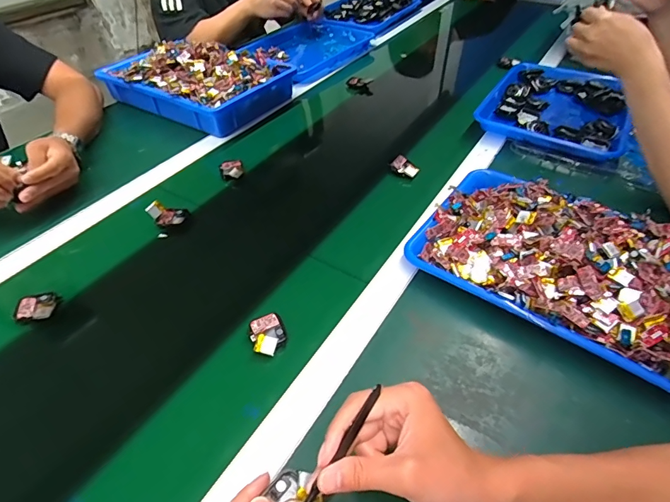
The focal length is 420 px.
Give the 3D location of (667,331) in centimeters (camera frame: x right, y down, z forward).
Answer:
(32.7, 7.9, 40.9)

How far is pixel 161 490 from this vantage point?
0.370 metres

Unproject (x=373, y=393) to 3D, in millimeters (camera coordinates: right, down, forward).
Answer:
(29, 107, 312)

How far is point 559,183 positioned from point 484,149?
0.136 meters

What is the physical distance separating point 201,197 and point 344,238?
23.6cm

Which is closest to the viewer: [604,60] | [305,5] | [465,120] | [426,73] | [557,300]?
[557,300]

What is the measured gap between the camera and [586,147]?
68.0 cm

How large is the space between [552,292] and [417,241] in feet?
0.554

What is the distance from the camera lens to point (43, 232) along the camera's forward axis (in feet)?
1.998

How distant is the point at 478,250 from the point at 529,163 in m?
0.309

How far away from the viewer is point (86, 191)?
66.8cm

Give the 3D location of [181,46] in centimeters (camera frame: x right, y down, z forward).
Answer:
(-32.8, -43.5, 88.9)

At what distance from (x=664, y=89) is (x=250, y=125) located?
66.1 cm

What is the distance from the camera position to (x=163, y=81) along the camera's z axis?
818mm

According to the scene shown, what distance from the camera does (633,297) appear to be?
0.423 meters

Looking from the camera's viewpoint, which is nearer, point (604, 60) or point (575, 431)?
point (575, 431)

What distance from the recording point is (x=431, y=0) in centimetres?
147.2

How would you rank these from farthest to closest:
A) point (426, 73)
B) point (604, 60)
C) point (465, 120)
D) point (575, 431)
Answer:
point (426, 73) → point (465, 120) → point (604, 60) → point (575, 431)

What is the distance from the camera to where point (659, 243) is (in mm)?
480

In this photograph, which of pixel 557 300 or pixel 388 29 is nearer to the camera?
pixel 557 300

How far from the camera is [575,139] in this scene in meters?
0.690

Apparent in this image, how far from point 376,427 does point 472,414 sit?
12.8cm
